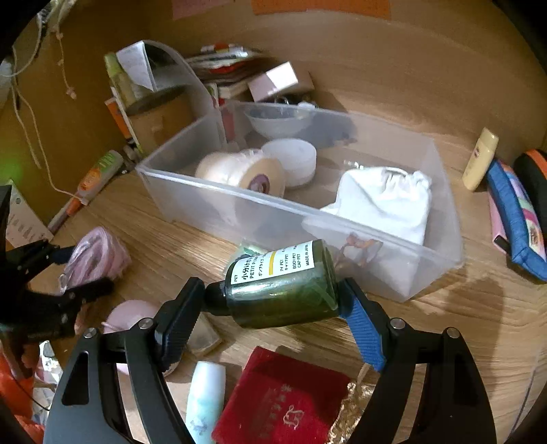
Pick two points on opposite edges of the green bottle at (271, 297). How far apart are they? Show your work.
Actual span ≈ 3.8 cm
Endpoints: (261, 253), (278, 327)
Apparent span = sqrt((278 - 261)^2 + (327 - 253)^2) = 76 px
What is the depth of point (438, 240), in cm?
11.2
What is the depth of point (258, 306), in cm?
9.4
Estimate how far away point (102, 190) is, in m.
0.290
